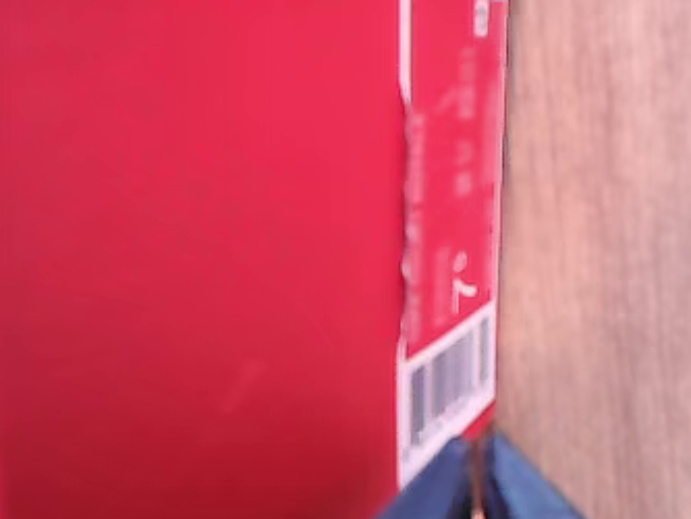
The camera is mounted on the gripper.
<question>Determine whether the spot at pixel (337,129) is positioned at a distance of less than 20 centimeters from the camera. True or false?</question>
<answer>True.</answer>
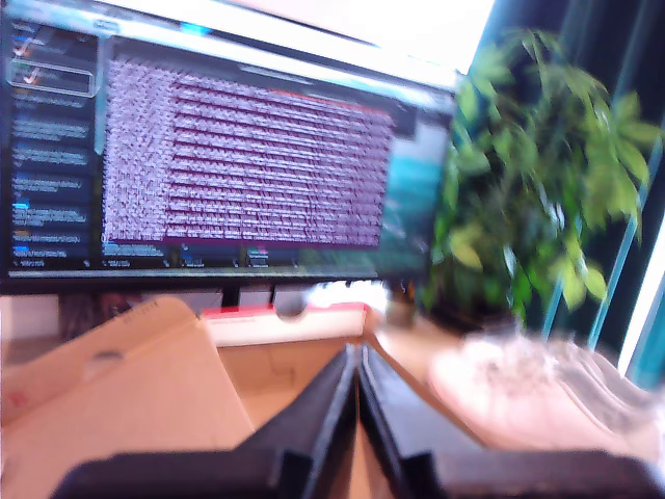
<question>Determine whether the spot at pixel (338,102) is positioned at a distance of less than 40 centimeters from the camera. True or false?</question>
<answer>False.</answer>
